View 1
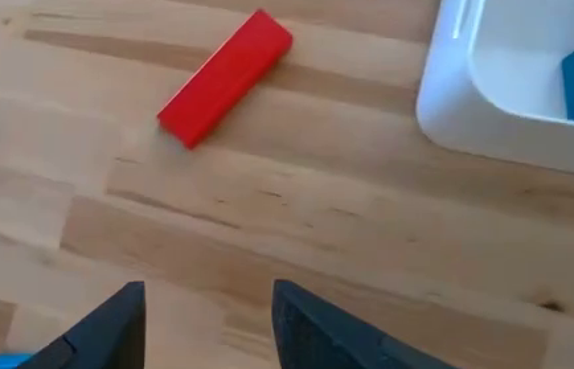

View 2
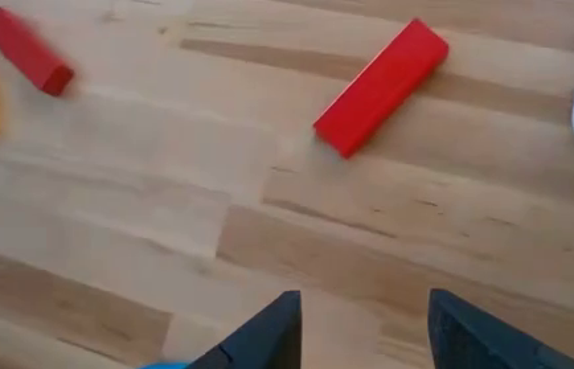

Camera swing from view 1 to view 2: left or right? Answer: Left.
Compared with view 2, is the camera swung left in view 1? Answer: No.
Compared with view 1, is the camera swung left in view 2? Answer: Yes.
